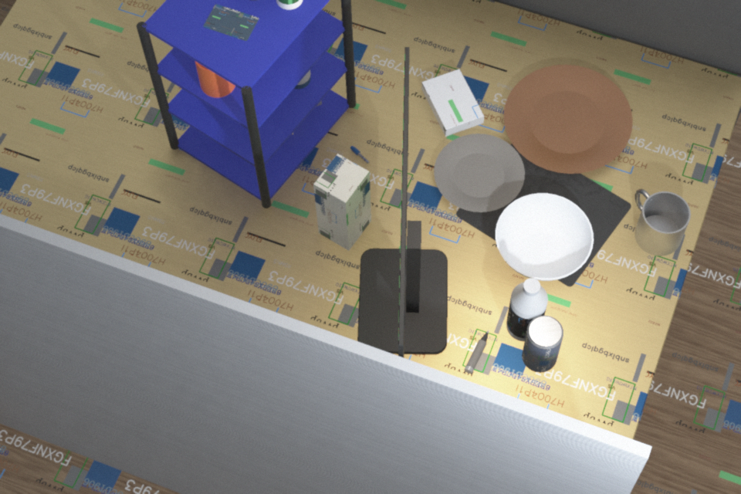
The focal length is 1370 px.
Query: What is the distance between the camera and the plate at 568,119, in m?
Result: 2.81
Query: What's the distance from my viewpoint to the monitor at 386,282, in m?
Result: 2.64
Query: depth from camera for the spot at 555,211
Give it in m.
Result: 2.68
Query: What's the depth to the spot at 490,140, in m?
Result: 2.78
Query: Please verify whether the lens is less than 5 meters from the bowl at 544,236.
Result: yes
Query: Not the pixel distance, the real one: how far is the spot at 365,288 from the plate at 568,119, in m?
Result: 0.56
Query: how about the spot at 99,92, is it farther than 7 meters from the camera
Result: no
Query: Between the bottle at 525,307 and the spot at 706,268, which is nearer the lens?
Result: bottle at 525,307
